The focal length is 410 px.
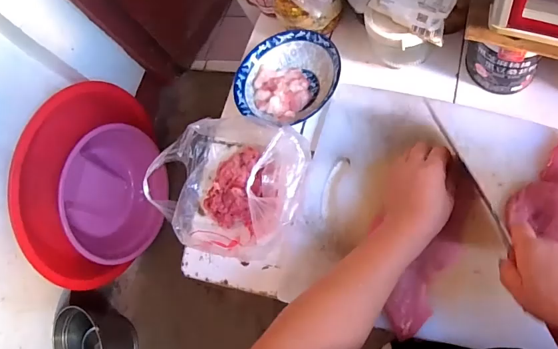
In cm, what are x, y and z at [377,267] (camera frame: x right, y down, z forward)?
(9.6, 9.2, 39.0)

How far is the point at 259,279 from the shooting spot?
0.528 meters

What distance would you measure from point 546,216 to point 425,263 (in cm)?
15.5

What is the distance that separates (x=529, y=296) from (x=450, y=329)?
142mm

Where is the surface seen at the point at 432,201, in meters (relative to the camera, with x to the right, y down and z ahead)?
(0.157, 0.027, 0.399)

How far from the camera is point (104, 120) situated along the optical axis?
1.588 metres

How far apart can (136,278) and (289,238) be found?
4.599 ft

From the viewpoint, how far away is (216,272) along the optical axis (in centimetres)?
55.6

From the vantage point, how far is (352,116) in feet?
1.753

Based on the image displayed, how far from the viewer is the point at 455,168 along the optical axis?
17.51 inches

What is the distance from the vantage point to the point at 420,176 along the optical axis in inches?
16.09

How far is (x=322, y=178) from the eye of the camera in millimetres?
523

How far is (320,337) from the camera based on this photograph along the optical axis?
1.159 feet

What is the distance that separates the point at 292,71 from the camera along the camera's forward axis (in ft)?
1.831

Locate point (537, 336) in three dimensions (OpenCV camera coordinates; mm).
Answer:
(283, 182, 365)

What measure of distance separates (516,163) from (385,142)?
169mm
